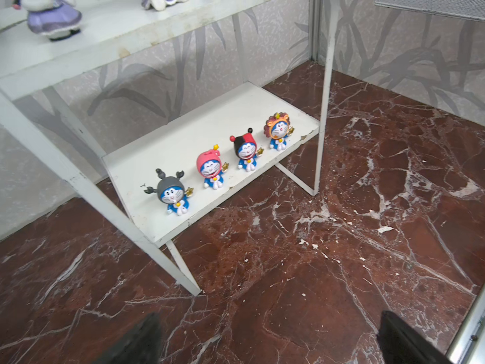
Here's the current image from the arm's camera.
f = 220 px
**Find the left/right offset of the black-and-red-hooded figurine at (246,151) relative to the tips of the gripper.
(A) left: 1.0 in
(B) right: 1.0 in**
(A)

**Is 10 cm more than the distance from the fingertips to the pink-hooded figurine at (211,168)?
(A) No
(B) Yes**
(A)

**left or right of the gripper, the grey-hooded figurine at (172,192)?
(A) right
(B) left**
(B)

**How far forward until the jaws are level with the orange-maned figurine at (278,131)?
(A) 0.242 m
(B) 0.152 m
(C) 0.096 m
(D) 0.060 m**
(A)

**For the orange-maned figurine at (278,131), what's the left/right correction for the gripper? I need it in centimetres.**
right: 1.5 cm

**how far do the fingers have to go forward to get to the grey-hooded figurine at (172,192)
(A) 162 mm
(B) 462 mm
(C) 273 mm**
(A)

